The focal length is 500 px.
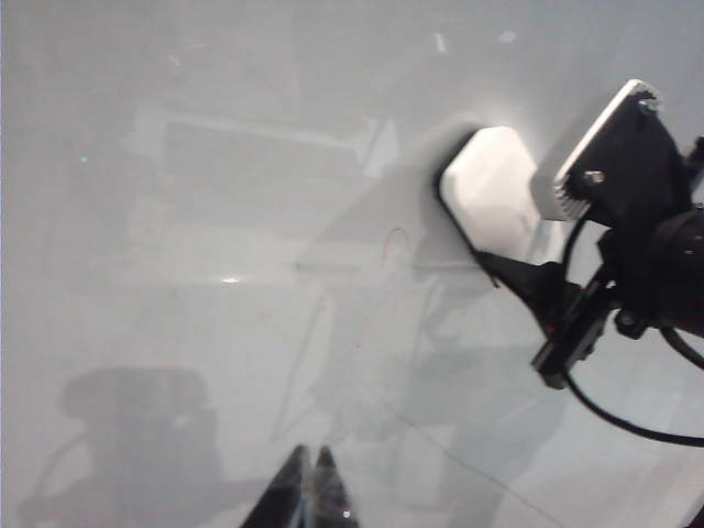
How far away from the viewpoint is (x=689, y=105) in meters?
0.398

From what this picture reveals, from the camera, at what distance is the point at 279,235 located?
0.315 metres

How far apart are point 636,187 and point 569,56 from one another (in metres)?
0.130

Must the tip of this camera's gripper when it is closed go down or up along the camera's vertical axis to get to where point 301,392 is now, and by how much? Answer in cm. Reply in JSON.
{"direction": "down", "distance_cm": 5.9}

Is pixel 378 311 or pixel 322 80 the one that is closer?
pixel 322 80

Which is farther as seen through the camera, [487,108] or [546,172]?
[487,108]

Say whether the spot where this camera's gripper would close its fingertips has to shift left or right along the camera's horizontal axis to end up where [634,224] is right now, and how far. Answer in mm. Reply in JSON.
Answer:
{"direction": "right", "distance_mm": 149}

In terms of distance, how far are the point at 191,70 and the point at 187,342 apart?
0.546 feet

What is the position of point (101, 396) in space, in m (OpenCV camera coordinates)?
(-0.164, 0.083, 0.317)

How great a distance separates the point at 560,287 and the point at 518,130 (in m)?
0.122

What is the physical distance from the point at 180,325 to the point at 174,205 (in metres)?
0.080

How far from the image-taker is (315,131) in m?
0.293

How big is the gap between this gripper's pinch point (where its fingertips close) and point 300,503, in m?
0.009

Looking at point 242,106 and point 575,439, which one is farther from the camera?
point 575,439

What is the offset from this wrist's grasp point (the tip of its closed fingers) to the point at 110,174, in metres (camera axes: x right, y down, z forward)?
(-0.121, -0.085, 0.166)

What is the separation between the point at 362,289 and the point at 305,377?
8.1 centimetres

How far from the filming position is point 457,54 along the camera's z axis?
1.000 feet

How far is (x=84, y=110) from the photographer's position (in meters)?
0.244

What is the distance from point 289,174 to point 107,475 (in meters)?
0.245

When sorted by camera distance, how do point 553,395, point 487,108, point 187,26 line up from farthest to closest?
1. point 553,395
2. point 487,108
3. point 187,26

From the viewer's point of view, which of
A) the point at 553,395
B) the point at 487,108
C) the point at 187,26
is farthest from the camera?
the point at 553,395

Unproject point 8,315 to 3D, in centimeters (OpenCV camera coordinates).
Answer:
(-19.1, 2.7, 27.2)

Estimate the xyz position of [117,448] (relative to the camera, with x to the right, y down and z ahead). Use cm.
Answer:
(-16.5, 12.4, 33.9)

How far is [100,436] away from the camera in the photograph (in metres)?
0.330

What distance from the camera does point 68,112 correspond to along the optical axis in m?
0.241

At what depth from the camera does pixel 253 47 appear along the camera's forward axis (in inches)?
10.26

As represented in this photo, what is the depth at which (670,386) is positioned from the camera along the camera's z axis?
0.598m
